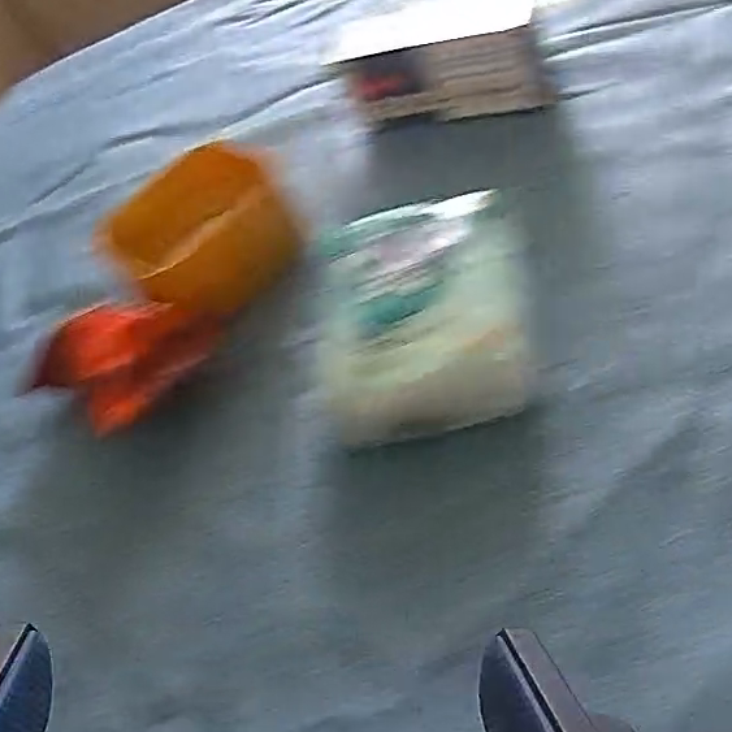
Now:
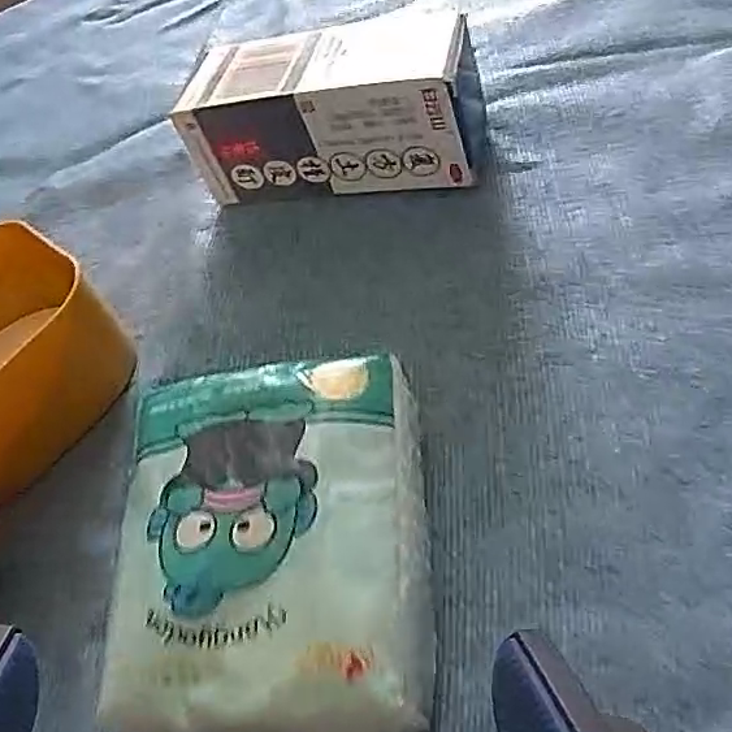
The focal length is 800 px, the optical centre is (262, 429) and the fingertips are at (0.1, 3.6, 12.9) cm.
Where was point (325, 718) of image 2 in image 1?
[473, 380]
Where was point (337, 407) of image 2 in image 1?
[467, 217]
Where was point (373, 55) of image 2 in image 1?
[473, 18]
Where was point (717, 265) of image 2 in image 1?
[715, 138]
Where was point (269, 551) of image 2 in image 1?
[427, 292]
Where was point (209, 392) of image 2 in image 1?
[376, 221]
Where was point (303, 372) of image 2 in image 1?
[440, 204]
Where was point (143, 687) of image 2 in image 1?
[348, 382]
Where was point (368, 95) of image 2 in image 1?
[473, 43]
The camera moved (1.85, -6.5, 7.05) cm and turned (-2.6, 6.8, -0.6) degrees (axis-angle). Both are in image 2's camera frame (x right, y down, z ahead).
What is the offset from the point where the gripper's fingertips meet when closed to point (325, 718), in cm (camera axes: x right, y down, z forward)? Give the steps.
Match in image 1: (473, 380)
Lens distortion: small
With the camera's turn undone = (473, 380) rotated by (2.6, -6.8, 0.6) degrees = (375, 347)
Shift in y = 347 − 718 = -371 px
Pixels from centre = 347 − 429 = -82 px
Depth = (focal length × move down − pixels from centre × move ahead) / shift = (800 × (-6.5) − (-82) × 7.05) / (-371) = (-5200 − (-578.1)) / (-371) = -4621.9 / (-371) = 12.5 cm
Right of the camera ≈ 1.0 cm
Down from the camera ≈ 4.7 cm
From the fingertips = (right, down, depth) − fingertips = (1.0, 4.7, 12.5) − (0.1, 3.6, 12.9) = (0.9, 1.1, -0.4) cm
If I closed now, would that point be between the fingertips? yes
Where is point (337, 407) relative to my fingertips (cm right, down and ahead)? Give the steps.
Match in image 1: (467, 217)
Lens distortion: small
With the camera's turn undone = (467, 217) rotated by (2.6, -6.8, 0.6) degrees = (373, 185)
Shift in y = 185 − 407 = -222 px
Pixels from centre = 185 − 429 = -244 px
Depth = (focal length × move down − pixels from centre × move ahead) / shift = (800 × (-6.5) − (-244) × 7.05) / (-222) = (-5200 − (-1720.2)) / (-222) = -3479.8 / (-222) = 15.7 cm
Right of the camera = (x − centre x) × depth / focal length = (337 − 262) × 15.7 / 800 = 1.5 cm
Down from the camera = (y − centre y) × depth / focal length = (407 − 429) × 15.7 / 800 = -0.4 cm
From the fingertips = (right, down, depth) − fingertips = (1.5, -0.4, 15.7) − (0.1, 3.6, 12.9) = (1.4, -4.0, 2.8) cm
If I closed now, would that point be between the fingertips? no
